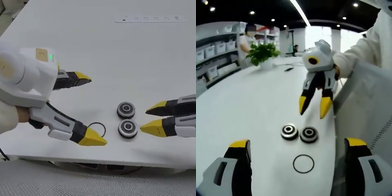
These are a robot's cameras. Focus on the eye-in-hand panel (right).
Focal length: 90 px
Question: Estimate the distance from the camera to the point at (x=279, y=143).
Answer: roughly 18.6 cm

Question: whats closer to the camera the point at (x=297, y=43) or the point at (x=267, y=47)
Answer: the point at (x=267, y=47)

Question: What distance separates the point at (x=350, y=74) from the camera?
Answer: roughly 26.7 cm

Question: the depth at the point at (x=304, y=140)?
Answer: roughly 17.8 cm

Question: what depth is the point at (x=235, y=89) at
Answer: roughly 48.9 cm

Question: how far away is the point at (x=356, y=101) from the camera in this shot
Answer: roughly 20.7 cm

